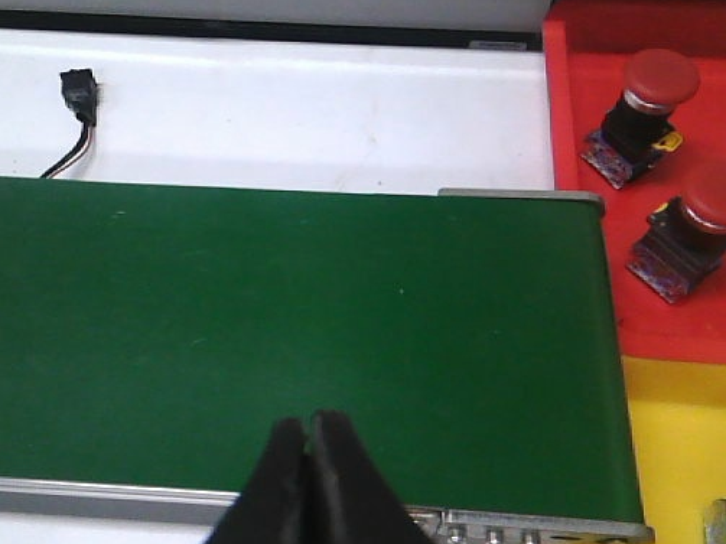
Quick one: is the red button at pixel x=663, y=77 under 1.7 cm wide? no
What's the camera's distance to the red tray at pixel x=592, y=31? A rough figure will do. 46 cm
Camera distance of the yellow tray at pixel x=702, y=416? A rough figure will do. 35 cm
